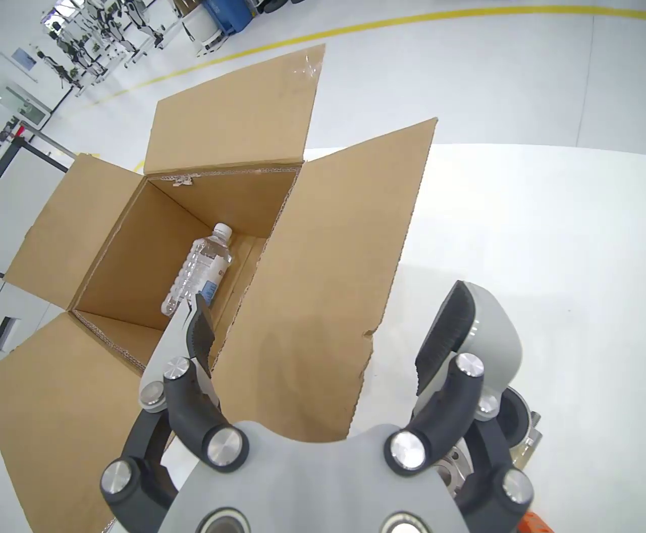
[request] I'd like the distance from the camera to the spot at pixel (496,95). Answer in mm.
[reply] about 1148 mm
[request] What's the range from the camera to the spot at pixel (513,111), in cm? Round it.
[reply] about 108 cm
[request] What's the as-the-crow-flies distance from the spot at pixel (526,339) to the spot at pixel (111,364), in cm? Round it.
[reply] about 42 cm
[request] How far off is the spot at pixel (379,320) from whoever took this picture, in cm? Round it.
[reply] about 13 cm
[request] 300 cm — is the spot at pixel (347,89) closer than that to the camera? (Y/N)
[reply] Y
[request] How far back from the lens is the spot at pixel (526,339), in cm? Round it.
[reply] about 24 cm
